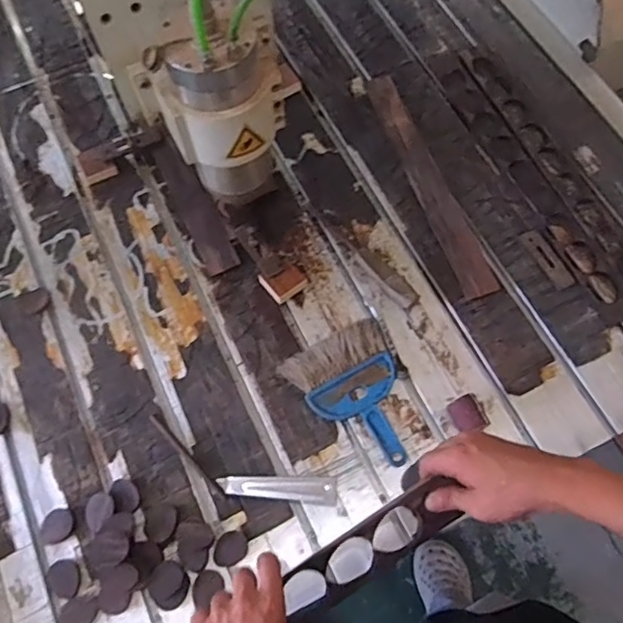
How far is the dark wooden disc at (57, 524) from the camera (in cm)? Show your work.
Opposite edges: (57, 508), (56, 544)
Physical size ~ 4.3 cm
Size in pixels = sqrt((57 - 56)**2 + (544 - 508)**2) = 36 px
Focal length ~ 570 px
Depth = focal length * physical size / size in pixels = 570 * 4.3 / 36 = 68.1 cm
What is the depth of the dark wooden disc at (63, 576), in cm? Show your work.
Opposite edges: (66, 559), (66, 599)
Physical size ~ 4.7 cm
Size in pixels = 599 - 559 = 40 px
Depth = focal length * physical size / size in pixels = 570 * 4.7 / 40 = 67.0 cm
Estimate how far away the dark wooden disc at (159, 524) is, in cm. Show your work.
Opposite edges: (161, 503), (161, 545)
Physical size ~ 5.0 cm
Size in pixels = 545 - 503 = 42 px
Depth = focal length * physical size / size in pixels = 570 * 5.0 / 42 = 67.9 cm
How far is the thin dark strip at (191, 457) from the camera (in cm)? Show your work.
Opposite edges: (152, 415), (225, 498)
Physical size ~ 14.0 cm
Size in pixels = sqrt((225 - 152)**2 + (498 - 415)**2) = 111 px
Depth = focal length * physical size / size in pixels = 570 * 14.0 / 111 = 71.9 cm
